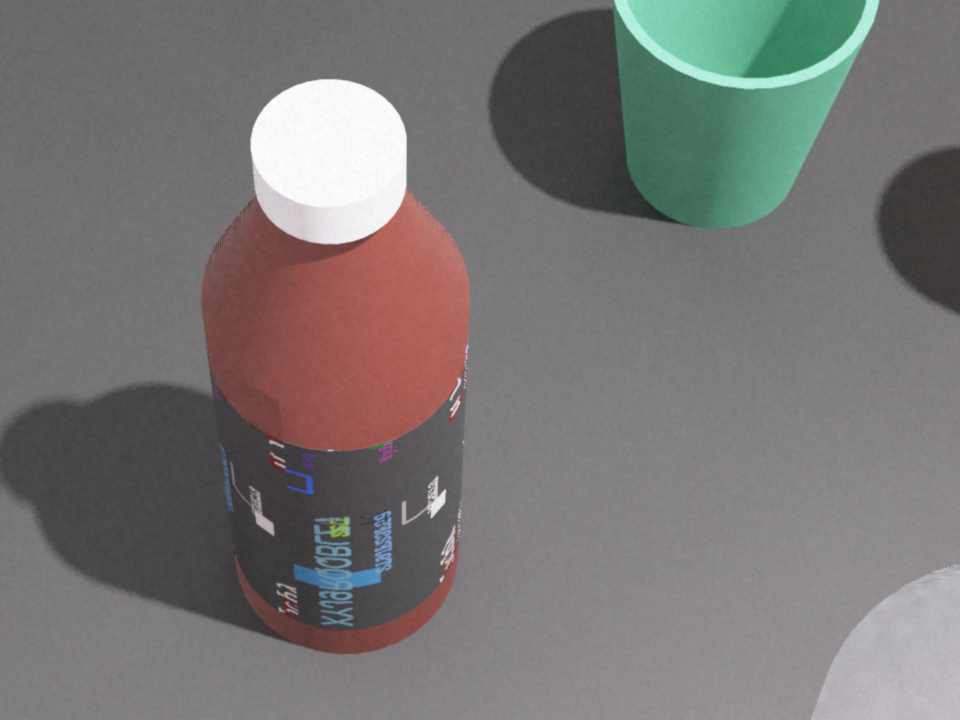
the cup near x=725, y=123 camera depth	64.0 cm.
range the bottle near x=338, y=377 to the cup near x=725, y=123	16.8 cm.
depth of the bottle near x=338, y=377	51.5 cm.
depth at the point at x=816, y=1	67.1 cm.
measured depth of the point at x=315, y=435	53.0 cm.
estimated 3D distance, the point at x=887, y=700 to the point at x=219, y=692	25.6 cm.
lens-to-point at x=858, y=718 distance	41.1 cm.
